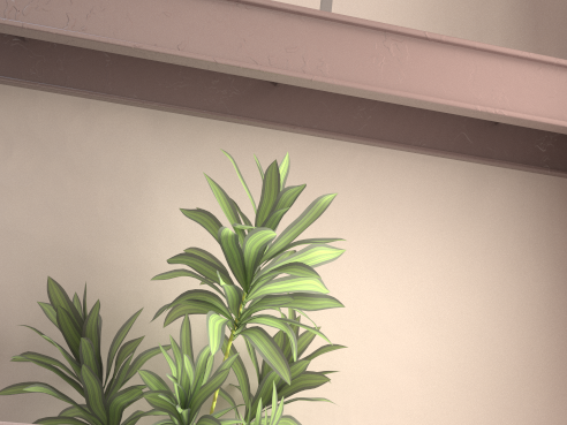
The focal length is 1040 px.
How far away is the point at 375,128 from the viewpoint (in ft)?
13.3

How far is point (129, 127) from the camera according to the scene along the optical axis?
389cm

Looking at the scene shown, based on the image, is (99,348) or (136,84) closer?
(99,348)

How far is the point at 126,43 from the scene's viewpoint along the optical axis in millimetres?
3169

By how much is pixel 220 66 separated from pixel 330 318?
1138 millimetres

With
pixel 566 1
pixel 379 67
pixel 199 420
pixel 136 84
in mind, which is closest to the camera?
pixel 199 420

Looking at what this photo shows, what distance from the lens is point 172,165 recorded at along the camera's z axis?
3905 mm

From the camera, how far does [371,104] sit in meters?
4.07

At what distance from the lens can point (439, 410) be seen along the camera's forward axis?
4020 mm

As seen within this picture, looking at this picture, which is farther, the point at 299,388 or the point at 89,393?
the point at 299,388

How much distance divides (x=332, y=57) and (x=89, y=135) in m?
1.00

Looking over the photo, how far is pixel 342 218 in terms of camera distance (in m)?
4.02

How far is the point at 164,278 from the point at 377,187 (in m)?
1.06

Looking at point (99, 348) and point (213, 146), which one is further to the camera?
point (213, 146)

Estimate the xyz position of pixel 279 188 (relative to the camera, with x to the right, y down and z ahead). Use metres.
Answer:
(-0.01, -0.07, 3.25)

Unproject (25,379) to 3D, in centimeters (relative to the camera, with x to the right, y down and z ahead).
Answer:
(-91, 59, 371)

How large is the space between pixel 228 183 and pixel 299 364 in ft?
2.62

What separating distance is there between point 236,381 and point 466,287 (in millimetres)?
978

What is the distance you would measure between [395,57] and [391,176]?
0.78 m

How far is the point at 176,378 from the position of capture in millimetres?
3123

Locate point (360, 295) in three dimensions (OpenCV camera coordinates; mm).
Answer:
(290, 311, 4000)

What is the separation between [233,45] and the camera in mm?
3268

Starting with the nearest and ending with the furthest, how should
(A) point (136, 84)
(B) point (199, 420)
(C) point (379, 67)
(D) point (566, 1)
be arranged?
(B) point (199, 420)
(C) point (379, 67)
(A) point (136, 84)
(D) point (566, 1)
